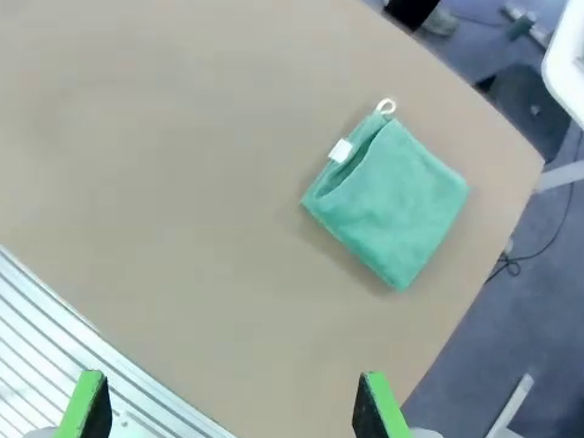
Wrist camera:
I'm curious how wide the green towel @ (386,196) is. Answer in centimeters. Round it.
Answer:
19
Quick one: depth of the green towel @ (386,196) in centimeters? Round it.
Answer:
53
